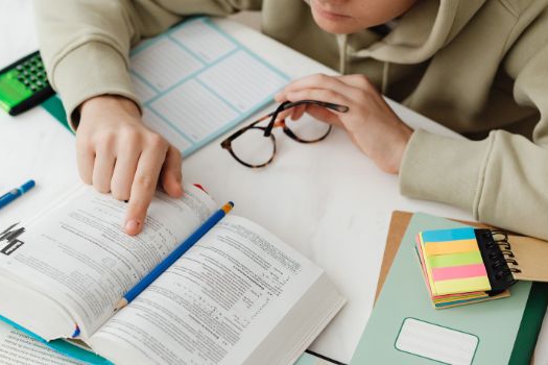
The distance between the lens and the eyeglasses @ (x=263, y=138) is 119 centimeters.
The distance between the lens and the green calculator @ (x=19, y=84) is 122 centimeters.
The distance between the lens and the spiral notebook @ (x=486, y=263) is 103 centimeters.
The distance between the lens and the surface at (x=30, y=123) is 119 centimeters.
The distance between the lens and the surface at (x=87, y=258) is 100 centimeters.
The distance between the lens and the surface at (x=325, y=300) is 103 centimeters.
